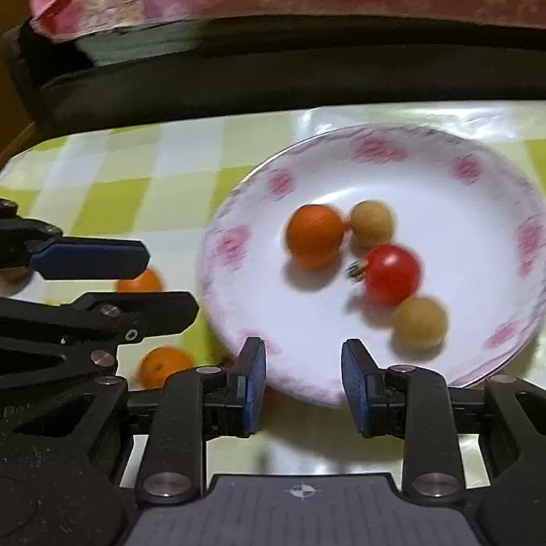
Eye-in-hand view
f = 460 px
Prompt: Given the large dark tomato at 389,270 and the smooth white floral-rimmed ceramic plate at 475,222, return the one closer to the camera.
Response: Looks like the large dark tomato.

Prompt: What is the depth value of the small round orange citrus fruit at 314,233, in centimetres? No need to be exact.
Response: The small round orange citrus fruit at 314,233 sits about 23 centimetres away.

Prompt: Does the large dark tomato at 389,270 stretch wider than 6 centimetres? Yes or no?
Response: No

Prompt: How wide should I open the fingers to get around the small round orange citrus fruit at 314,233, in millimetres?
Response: Roughly 30 millimetres.

